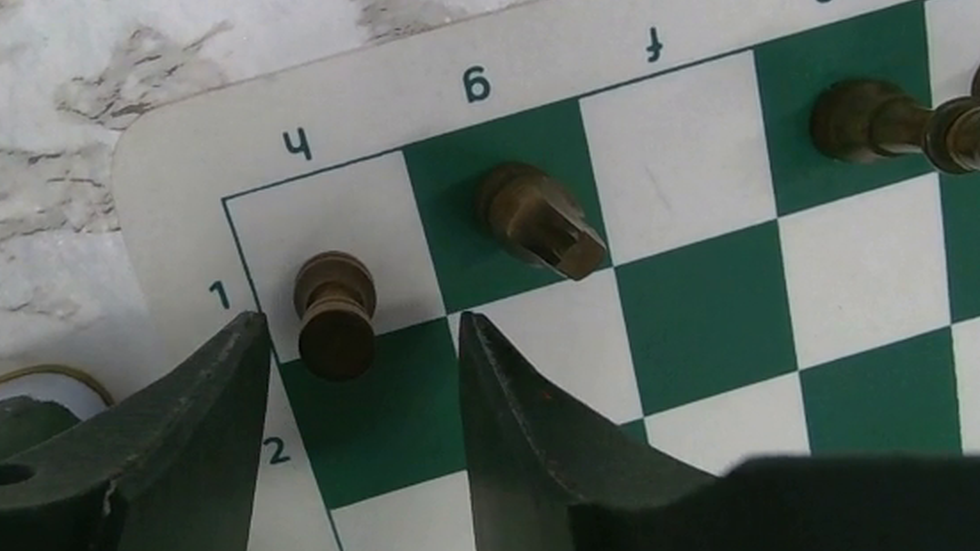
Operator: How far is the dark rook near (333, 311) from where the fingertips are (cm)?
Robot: 1.8
